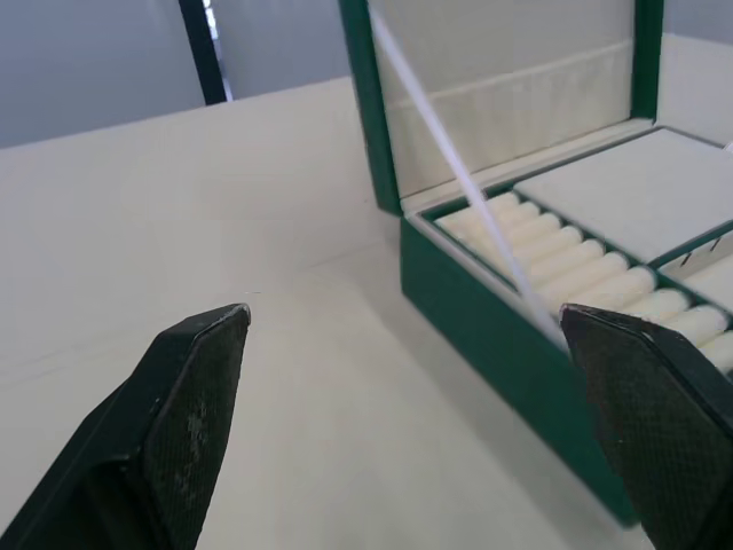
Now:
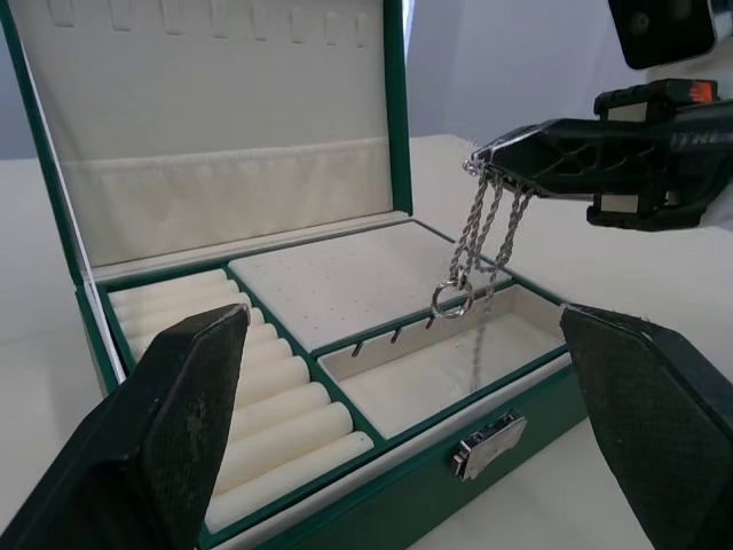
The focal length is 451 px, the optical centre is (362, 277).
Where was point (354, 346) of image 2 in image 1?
[685, 255]
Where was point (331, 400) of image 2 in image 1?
[691, 304]
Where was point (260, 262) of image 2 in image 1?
[545, 183]
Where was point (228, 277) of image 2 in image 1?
[521, 200]
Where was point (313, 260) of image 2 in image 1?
[591, 177]
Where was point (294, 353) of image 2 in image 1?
[631, 265]
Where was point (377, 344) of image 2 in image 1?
[701, 252]
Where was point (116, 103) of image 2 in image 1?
[415, 38]
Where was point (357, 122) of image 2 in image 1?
[607, 25]
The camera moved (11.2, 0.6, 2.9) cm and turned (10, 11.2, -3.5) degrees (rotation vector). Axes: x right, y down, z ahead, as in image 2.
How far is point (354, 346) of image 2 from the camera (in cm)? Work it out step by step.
In image 1: (685, 255)
Lens distortion: too large to triangulate
Depth: about 20.3 cm
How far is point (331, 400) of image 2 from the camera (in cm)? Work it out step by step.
In image 1: (691, 304)
Lens distortion: too large to triangulate
Depth: about 17.4 cm
